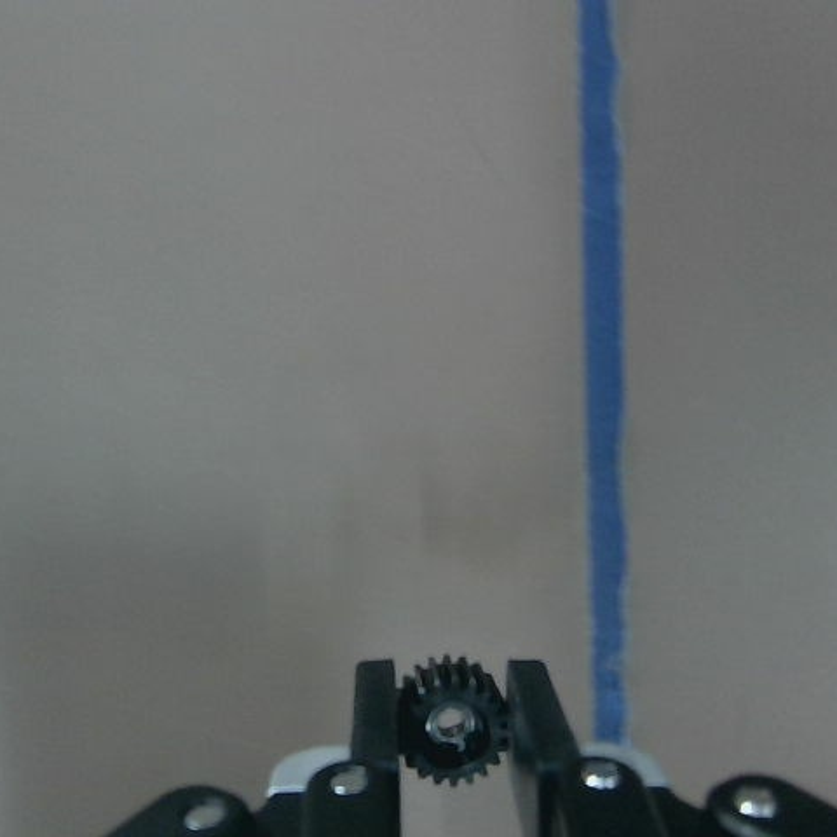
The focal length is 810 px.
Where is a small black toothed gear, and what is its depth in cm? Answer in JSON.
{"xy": [454, 719], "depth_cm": 15.3}
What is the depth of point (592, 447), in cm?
21.0
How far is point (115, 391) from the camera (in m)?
0.20
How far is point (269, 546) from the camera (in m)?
0.21
